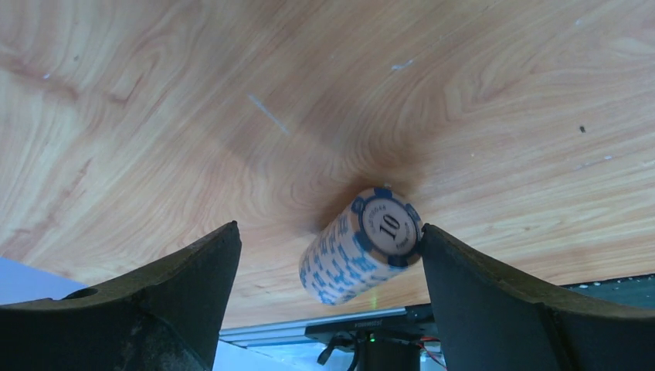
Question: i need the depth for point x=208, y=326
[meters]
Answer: 0.107 meters.

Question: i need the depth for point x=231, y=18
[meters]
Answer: 0.104 meters.

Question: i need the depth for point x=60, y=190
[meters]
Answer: 0.209 meters.

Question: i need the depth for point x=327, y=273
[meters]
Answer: 0.165 meters.

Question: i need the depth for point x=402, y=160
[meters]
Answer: 0.145 meters.

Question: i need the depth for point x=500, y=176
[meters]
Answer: 0.144 meters.

